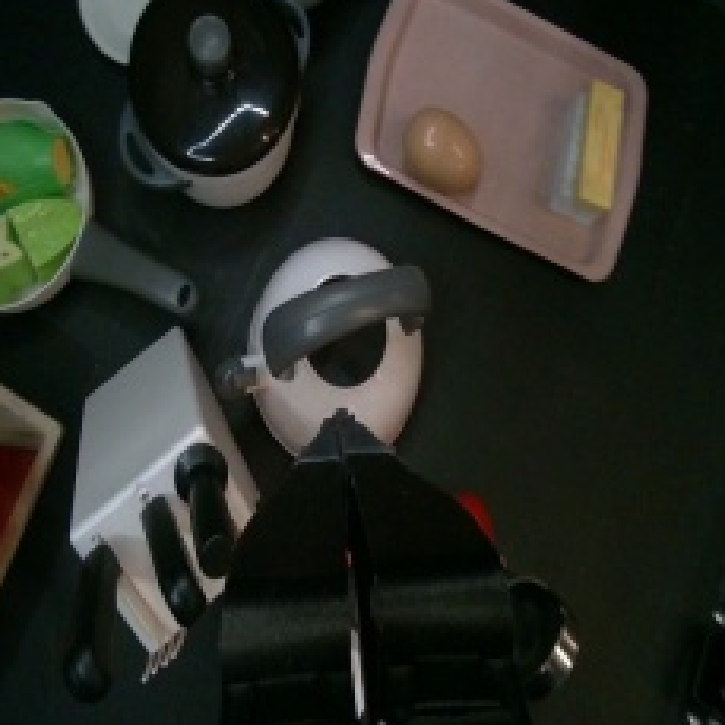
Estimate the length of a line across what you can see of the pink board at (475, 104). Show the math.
Physical span ≈ 23.3 cm
Edge pixels: (371, 52), (637, 185)
Span in the image = √((637 - 371)² + (185 - 52)²) = 297 px
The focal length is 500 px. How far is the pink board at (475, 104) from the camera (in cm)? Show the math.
Depth = focal length × physical span / span in the image = 500 × 23.3 / 297 = 39.2 cm
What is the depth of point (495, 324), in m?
0.38
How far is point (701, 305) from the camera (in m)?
0.40
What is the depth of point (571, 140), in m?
0.40
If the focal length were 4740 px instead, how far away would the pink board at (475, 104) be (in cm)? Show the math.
Depth = focal length × physical span / span in the image = 4740 × 23.3 / 297 = 371.9 cm
